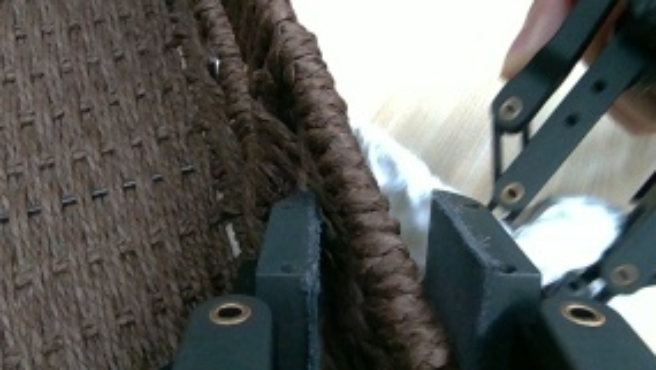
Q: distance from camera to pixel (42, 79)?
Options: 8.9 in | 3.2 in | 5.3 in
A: 8.9 in
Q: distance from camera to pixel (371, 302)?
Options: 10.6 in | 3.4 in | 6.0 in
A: 3.4 in
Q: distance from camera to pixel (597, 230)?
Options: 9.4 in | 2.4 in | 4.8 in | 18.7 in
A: 4.8 in
